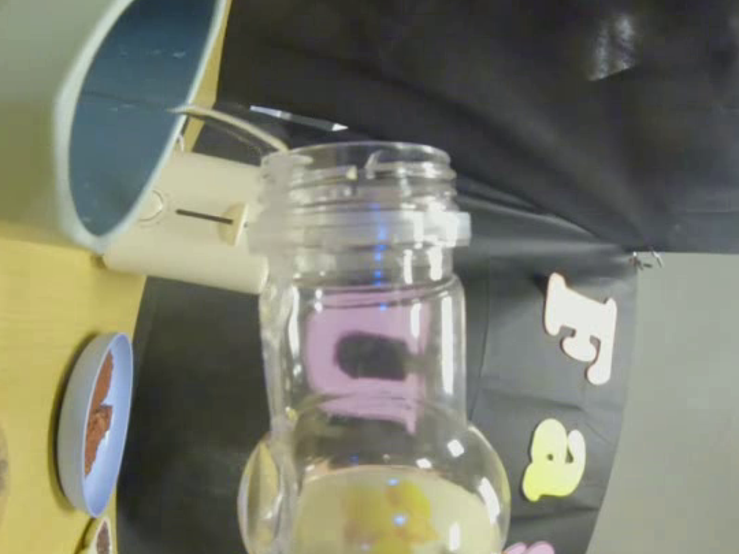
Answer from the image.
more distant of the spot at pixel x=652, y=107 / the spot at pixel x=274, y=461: spot at pixel x=652, y=107
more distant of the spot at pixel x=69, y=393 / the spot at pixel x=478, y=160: spot at pixel x=478, y=160
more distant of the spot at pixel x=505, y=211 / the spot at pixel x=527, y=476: spot at pixel x=505, y=211
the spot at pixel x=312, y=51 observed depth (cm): 74.6
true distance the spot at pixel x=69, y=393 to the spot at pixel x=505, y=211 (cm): 121.0
